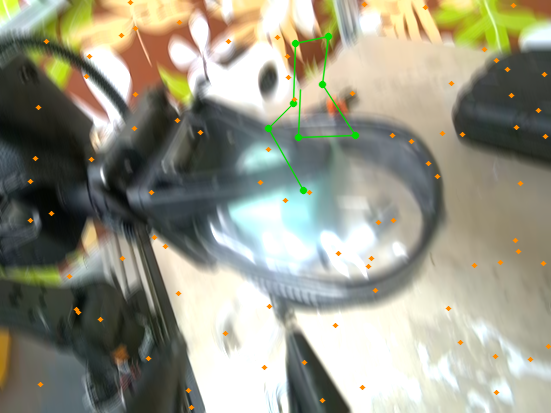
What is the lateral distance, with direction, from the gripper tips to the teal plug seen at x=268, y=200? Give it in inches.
0.6 in to the right, roughly.

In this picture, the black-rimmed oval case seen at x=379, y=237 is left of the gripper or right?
For the black-rimmed oval case seen at x=379, y=237, it's right.

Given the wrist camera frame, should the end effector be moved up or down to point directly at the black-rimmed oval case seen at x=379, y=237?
Move the hand up.

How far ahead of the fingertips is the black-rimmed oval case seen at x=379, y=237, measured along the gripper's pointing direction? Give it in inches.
Approx. 0.8 in.

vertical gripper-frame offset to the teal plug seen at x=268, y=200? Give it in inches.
Target offset 1.0 in up.

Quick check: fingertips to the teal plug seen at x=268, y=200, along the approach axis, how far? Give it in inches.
Roughly 1.8 in.

